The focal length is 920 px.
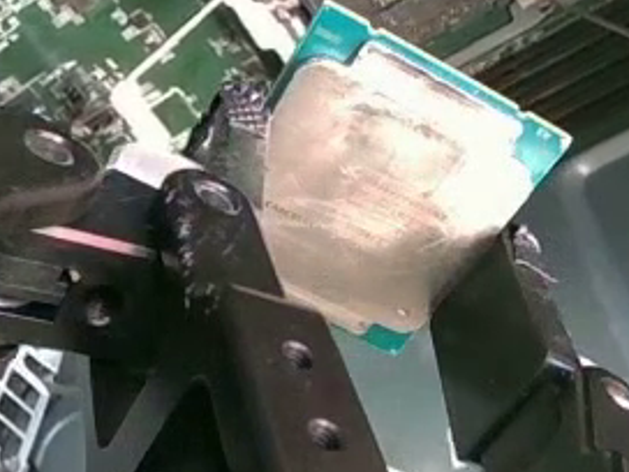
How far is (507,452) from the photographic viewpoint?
4.86 inches

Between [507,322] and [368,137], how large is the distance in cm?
3.5

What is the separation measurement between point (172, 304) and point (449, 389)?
0.056 metres

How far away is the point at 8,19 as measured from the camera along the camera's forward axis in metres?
0.309

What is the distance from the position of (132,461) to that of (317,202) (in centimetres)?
5.9

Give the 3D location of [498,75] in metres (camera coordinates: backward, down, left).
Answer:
(-0.314, -0.054, -0.062)

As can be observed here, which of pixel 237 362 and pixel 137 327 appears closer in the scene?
pixel 237 362

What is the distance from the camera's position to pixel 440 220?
146mm

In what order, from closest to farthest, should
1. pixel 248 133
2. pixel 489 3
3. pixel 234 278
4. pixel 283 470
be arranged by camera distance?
pixel 283 470, pixel 234 278, pixel 248 133, pixel 489 3

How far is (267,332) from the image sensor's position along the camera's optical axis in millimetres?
88

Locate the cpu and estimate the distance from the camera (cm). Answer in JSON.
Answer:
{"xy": [405, 183], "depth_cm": 14.3}

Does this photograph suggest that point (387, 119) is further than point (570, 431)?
Yes

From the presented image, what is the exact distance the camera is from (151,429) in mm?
97

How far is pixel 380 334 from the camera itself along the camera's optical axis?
159 mm

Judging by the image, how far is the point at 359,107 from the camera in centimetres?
13.8

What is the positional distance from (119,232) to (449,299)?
0.064 m

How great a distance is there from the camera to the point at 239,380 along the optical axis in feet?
0.266

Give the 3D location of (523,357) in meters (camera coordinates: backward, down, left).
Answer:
(-0.130, 0.017, -0.030)
